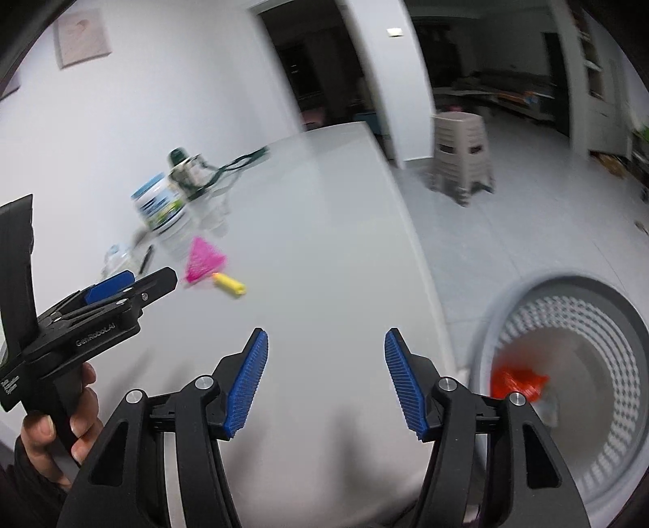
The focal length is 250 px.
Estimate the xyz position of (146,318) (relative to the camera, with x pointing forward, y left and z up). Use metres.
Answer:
(0.336, 0.301, -0.068)

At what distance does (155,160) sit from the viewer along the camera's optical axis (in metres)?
0.801

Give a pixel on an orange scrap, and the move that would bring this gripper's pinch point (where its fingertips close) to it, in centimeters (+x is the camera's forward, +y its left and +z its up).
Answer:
(517,384), offset (11.1, -25.9, -10.9)

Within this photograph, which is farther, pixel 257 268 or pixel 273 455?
pixel 257 268

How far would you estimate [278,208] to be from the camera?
0.434m

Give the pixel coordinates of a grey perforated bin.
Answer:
[568, 382]

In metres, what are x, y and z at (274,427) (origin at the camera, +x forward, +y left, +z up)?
(0.165, 0.040, -0.116)

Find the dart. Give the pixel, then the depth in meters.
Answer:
(230, 284), 0.298 meters

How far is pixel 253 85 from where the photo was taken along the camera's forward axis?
1.593 m

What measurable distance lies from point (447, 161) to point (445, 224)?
45.3 centimetres

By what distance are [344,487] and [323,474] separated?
1.8 cm

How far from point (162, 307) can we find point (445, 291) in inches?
42.51

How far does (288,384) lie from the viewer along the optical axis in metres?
0.190

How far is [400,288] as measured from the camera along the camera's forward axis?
0.733 feet

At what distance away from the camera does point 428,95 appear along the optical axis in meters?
1.544

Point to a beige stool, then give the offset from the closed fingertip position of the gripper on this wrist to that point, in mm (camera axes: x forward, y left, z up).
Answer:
[463,154], offset (1098, -839, 786)

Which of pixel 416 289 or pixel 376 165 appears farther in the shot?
pixel 376 165

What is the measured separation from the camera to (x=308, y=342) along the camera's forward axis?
0.215 m

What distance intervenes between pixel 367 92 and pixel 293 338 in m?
3.751

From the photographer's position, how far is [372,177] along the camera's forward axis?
41.2 centimetres

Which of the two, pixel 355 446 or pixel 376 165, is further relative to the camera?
pixel 376 165
